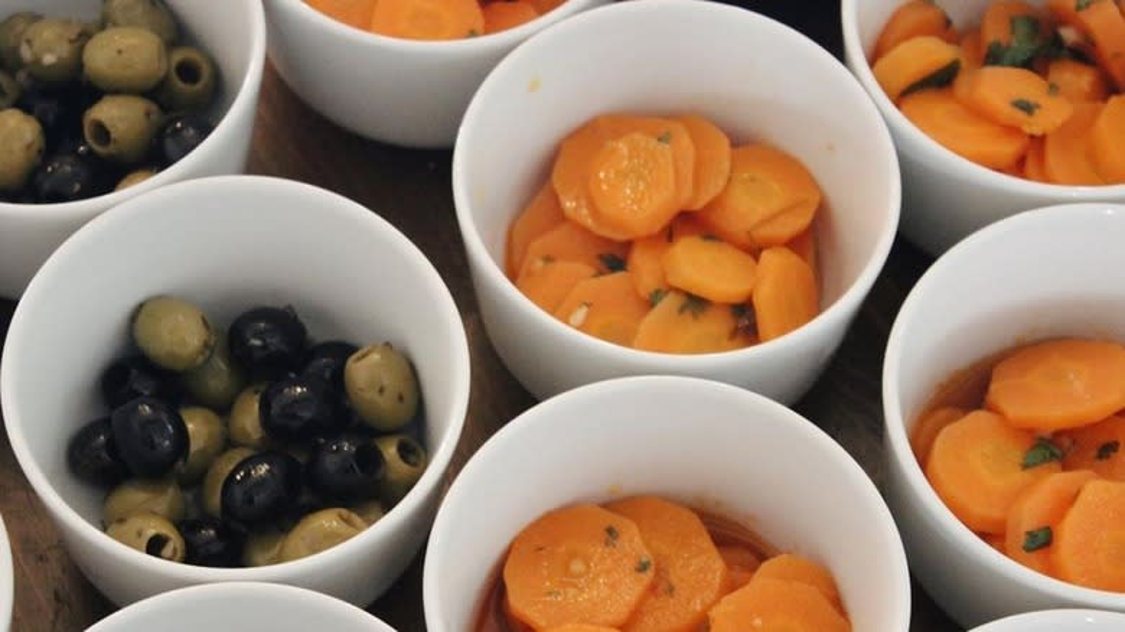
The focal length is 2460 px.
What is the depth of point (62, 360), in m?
0.588
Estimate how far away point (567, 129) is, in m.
0.652
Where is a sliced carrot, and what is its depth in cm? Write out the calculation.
Pixel: (577, 569)
Endpoints: (504, 582), (651, 556)
Size in pixels = sqrt((651 - 504)^2 + (582 - 556)^2) = 149 px
Actual size ≈ 3.5 cm
Distance from the camera = focal length * actual size / size in pixels = 2460 * 3.5 / 149 = 57.8 cm
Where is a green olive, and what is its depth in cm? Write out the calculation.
Pixel: (381, 387)
Endpoints: (365, 347), (398, 427)
Size in pixels = sqrt((398 - 365)^2 + (427 - 347)^2) = 87 px
Actual size ≈ 2.1 cm
Distance from the camera = focal length * actual size / size in pixels = 2460 * 2.1 / 87 = 59.4 cm
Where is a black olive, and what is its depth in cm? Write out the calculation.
Pixel: (149, 436)
Endpoints: (127, 401), (170, 471)
Size in pixels = sqrt((170 - 127)^2 + (471 - 401)^2) = 82 px
Actual size ≈ 1.9 cm
Distance from the camera = focal length * actual size / size in pixels = 2460 * 1.9 / 82 = 57.0 cm
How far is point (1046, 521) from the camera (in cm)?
57.5
